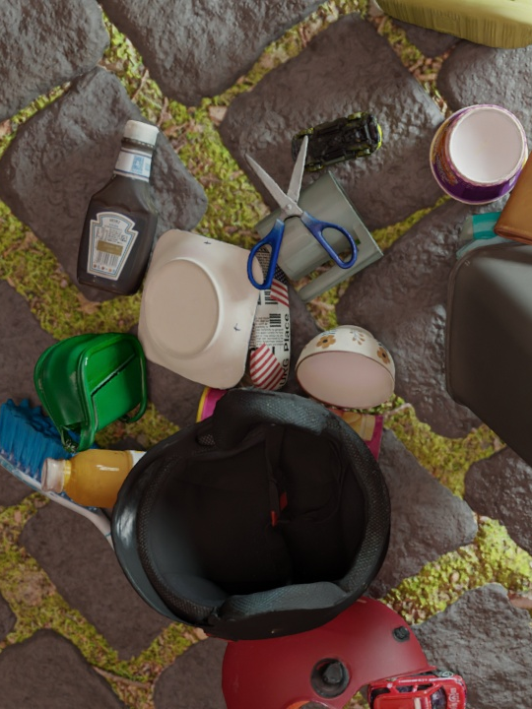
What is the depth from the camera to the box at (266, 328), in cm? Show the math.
Opposite edges: (268, 250), (252, 387)
Real size across the line of sight ≈ 15.6 cm
Size in pixels = √((268 − 252)² + (387 − 250)²) = 138 px
Focal length ≈ 900 px
Distance from the camera = focal length × real size / size in pixels = 900 × 15.6 / 138 = 101.7 cm
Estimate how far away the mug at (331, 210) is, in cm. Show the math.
Opposite edges: (305, 186), (361, 271)
Real size across the line of sight ≈ 11.2 cm
Size in pixels = √((361 − 305)² + (271 − 186)²) = 102 px
Distance from the camera = focal length × real size / size in pixels = 900 × 11.2 / 102 = 98.8 cm
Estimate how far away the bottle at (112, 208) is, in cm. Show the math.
Opposite edges: (149, 124), (102, 290)
Real size across the line of sight ≈ 19.9 cm
Size in pixels = √((149 − 102)² + (290 − 124)²) = 173 px
Distance from the camera = focal length × real size / size in pixels = 900 × 19.9 / 173 = 103.5 cm
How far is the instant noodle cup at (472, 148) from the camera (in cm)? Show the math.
Opposite edges: (478, 104), (478, 204)
Real size across the line of sight ≈ 10.9 cm
Size in pixels = 204 − 104 = 100 px
Distance from the camera = focal length × real size / size in pixels = 900 × 10.9 / 100 = 98.1 cm
